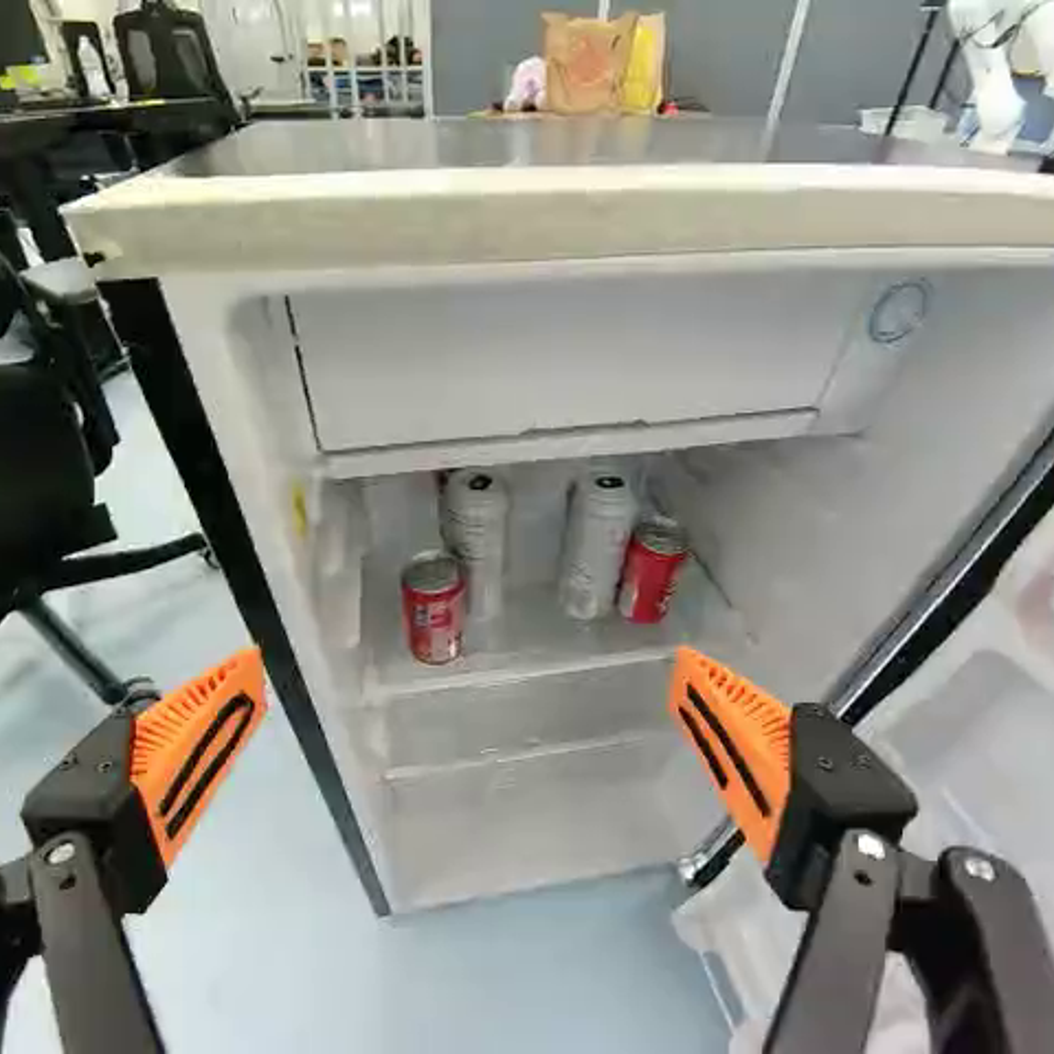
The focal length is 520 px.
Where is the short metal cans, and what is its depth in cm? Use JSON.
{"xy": [431, 609], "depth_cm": 46.1}
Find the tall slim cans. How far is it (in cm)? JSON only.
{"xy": [598, 547], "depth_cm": 48.8}
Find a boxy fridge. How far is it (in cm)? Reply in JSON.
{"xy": [624, 211], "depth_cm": 17.8}
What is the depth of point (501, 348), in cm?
29.1
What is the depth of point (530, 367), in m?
0.303
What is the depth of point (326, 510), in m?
0.372
